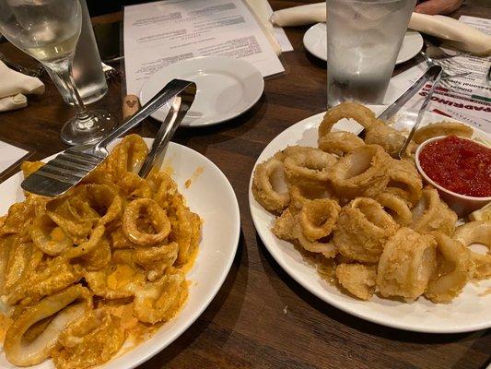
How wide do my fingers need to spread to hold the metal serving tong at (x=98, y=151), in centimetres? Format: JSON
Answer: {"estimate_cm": 4.8}
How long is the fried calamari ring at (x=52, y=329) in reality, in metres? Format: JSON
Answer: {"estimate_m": 0.087}
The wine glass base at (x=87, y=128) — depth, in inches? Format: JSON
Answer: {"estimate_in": 29.1}
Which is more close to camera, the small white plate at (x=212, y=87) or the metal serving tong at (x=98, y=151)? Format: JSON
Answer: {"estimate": "metal serving tong"}
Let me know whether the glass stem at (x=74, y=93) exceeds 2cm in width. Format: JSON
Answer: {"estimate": false}
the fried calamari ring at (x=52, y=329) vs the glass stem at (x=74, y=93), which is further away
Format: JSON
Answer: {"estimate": "glass stem"}
